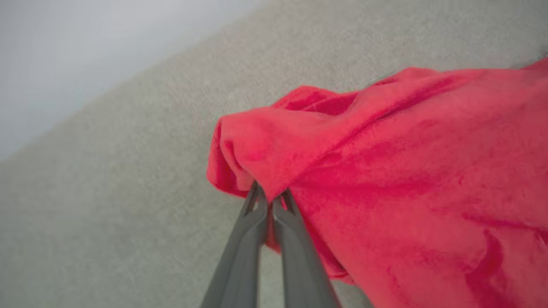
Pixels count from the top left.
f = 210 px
distance from camera to the spot at 373,72: 240mm.
viewer distance to the spot at 117,144: 232mm.
sensor-to-spot at 273,81 distance: 246mm.
